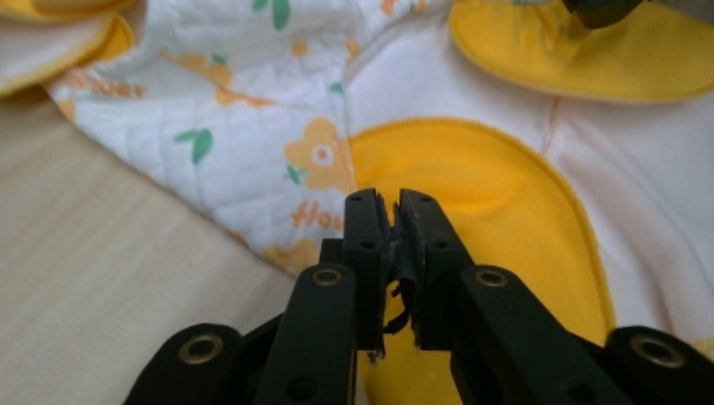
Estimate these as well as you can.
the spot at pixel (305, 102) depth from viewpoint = 14 centimeters.
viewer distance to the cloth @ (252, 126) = 14 centimeters.
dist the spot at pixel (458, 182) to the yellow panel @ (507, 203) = 2 centimeters.
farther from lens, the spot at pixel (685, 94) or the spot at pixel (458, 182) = The spot at pixel (685, 94).
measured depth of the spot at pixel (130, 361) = 11 centimeters.
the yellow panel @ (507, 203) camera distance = 12 centimeters.
